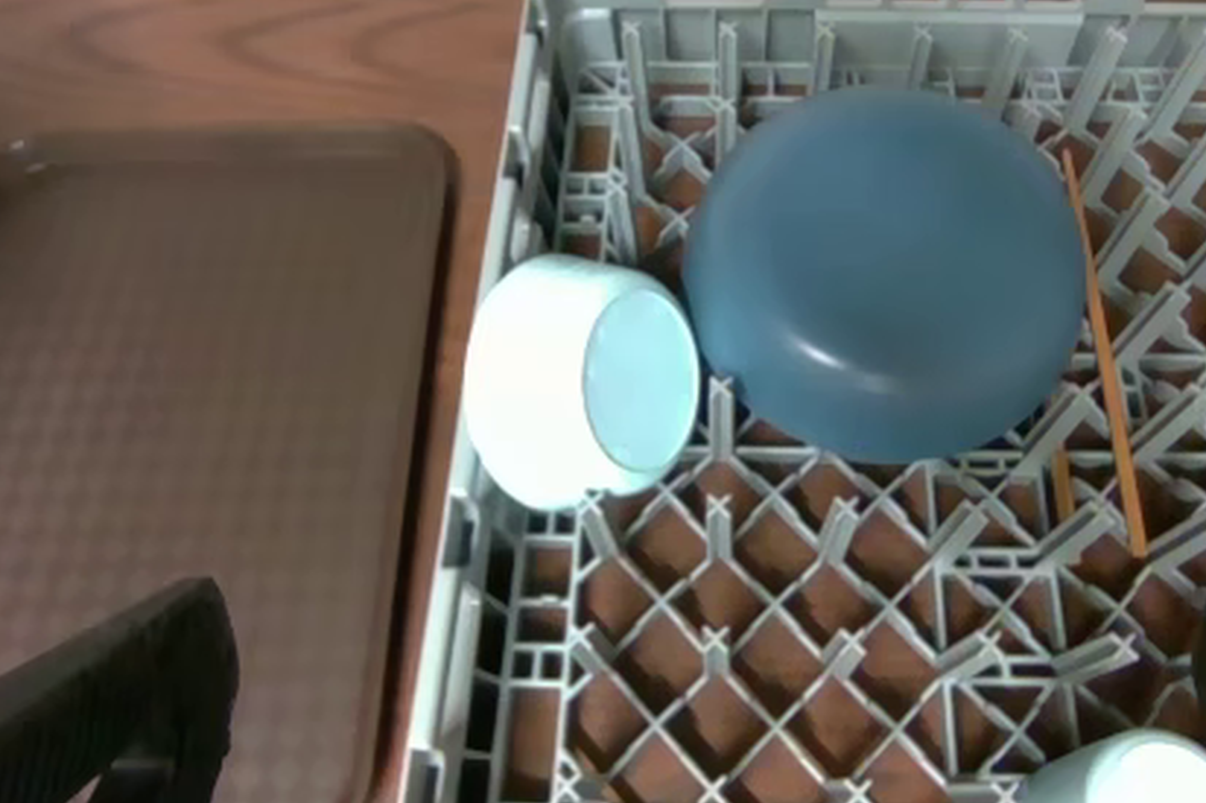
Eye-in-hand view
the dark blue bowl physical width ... 0.18 m
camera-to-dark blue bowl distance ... 0.43 m
